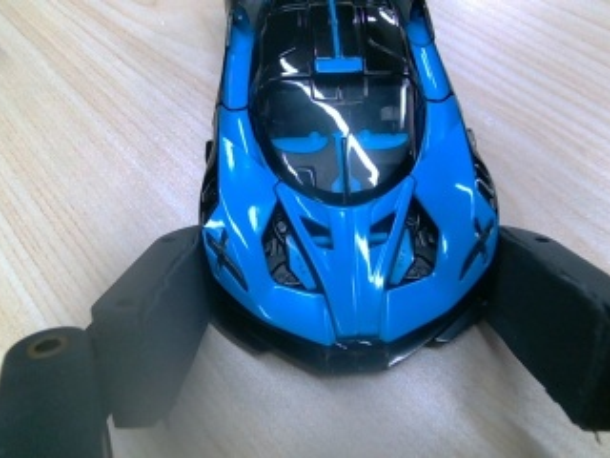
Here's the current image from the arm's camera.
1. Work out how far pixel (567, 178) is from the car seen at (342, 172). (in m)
approximately 0.080 m
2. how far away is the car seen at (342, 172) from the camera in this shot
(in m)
approximately 0.085 m
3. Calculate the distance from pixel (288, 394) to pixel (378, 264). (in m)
approximately 0.039 m
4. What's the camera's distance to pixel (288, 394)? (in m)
approximately 0.094 m
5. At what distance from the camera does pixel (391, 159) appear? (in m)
approximately 0.086 m
